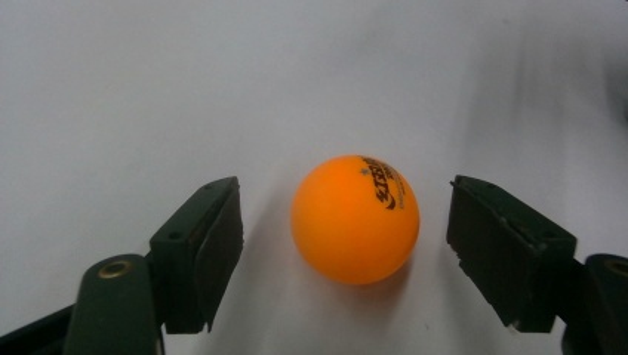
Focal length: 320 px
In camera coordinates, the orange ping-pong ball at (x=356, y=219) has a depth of 8.4 cm.
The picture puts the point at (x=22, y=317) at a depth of 9.9 cm.
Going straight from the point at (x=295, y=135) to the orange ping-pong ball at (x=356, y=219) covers 7.3 cm.
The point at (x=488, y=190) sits 8.5 cm from the camera.
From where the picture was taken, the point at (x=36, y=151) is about 13.2 cm away.
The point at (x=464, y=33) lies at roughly 20.4 cm from the camera.
